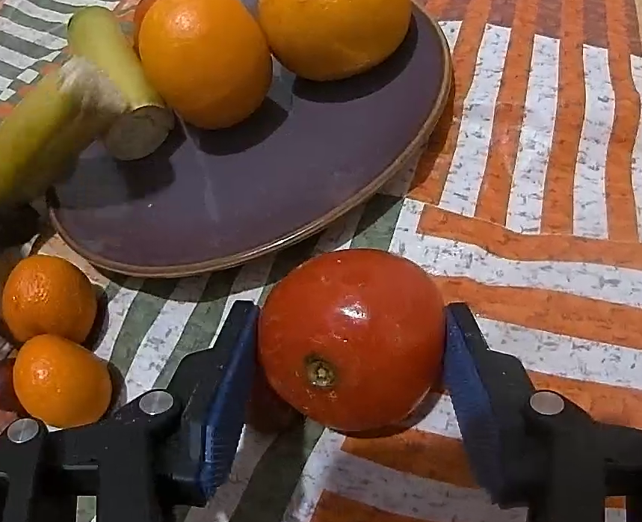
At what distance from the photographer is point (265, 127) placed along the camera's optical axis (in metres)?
0.190

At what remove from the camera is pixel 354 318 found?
9.9 cm

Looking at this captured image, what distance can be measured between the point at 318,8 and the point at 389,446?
0.150 metres

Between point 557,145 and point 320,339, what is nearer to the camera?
point 320,339

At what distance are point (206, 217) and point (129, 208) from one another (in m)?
0.040

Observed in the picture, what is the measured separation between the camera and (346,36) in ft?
0.525

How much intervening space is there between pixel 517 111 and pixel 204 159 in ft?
0.423

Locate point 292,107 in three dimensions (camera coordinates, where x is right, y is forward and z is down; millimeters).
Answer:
(-13, 193, -66)

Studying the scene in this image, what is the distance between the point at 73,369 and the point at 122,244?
53 millimetres

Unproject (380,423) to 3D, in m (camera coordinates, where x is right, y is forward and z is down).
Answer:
(0.014, 0.106, 0.039)

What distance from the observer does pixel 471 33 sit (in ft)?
0.601

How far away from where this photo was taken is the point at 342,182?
5.94 inches

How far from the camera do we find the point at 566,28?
175 millimetres

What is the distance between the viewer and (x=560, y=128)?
0.150m

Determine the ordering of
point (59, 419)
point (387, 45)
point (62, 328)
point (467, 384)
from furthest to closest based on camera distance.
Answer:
point (387, 45), point (62, 328), point (59, 419), point (467, 384)

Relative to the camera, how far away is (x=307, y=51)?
16.7cm

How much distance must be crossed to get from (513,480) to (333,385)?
4.6 centimetres

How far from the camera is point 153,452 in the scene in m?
0.071

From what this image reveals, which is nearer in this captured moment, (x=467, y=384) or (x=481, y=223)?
(x=467, y=384)

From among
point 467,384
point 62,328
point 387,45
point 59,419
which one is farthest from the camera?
point 387,45

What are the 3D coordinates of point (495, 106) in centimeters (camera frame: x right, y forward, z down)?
(6.6, 16.0, -5.8)

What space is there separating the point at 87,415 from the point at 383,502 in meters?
0.090
